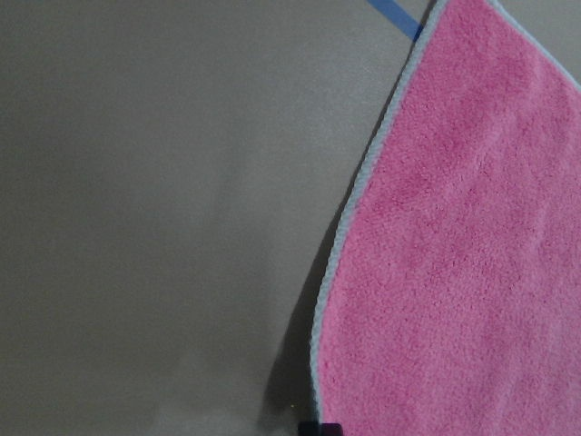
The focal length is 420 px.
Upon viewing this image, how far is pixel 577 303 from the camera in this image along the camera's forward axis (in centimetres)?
24.9

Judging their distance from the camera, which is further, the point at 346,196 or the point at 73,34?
the point at 346,196

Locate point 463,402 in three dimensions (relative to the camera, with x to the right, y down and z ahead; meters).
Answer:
(0.086, 0.091, 0.210)

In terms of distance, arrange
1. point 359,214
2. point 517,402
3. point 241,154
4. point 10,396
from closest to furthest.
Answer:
point 10,396 → point 241,154 → point 359,214 → point 517,402

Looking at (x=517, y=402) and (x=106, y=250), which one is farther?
(x=517, y=402)

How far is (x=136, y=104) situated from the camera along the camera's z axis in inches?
6.03

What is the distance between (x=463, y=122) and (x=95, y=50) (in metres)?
0.170

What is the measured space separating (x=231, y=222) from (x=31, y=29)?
0.094 metres

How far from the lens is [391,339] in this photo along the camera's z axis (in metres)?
0.193

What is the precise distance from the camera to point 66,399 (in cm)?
14.1

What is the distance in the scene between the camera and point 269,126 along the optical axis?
0.175m

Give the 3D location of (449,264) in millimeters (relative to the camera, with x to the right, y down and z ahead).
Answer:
(79, 22, 209)

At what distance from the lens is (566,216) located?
0.247 metres

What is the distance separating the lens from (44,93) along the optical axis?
0.141 metres

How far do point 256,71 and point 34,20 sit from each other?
79 mm

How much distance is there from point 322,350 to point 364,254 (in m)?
0.045

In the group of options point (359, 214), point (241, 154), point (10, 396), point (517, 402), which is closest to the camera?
point (10, 396)

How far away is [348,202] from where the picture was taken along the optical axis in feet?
0.617

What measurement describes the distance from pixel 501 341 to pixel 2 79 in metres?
0.249

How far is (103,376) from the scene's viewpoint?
0.146 metres

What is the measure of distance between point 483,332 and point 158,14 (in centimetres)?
21.0

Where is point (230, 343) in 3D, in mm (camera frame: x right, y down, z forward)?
(-24, 49, 165)

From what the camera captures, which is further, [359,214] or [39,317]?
[359,214]
